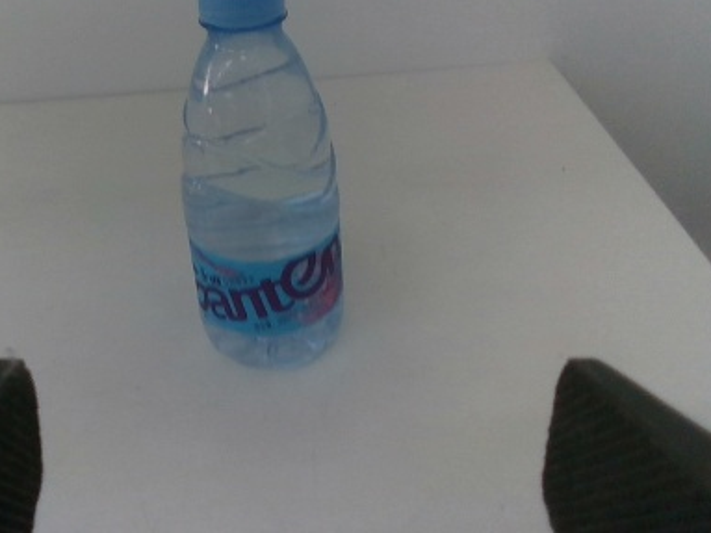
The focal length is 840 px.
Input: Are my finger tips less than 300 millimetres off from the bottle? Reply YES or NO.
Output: YES.
